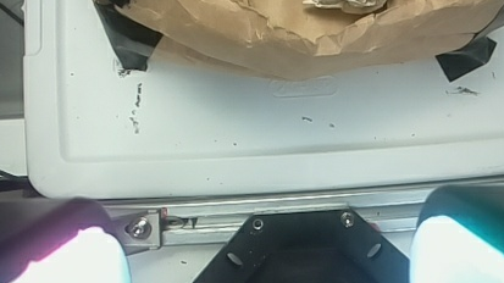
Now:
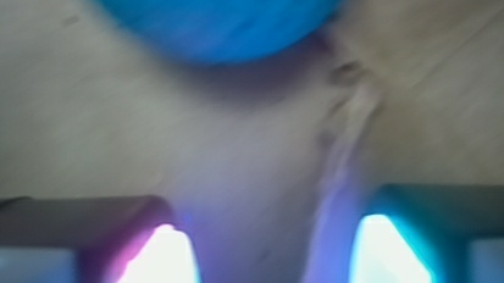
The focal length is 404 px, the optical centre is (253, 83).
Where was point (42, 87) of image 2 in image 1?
out of view
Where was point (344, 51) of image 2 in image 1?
out of view
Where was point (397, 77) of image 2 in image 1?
out of view
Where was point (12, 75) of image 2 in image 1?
out of view
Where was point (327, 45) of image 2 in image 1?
out of view
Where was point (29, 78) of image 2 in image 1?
out of view
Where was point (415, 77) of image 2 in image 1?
out of view
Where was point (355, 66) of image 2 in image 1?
out of view
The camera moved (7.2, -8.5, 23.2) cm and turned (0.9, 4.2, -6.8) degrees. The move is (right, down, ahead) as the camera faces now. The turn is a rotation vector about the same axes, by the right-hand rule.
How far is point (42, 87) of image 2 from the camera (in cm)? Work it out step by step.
In image 1: out of view, so can't triangulate
Depth ~ 6.9 cm
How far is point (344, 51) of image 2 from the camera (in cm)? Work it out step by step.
In image 1: out of view, so can't triangulate
Depth ~ 6.6 cm
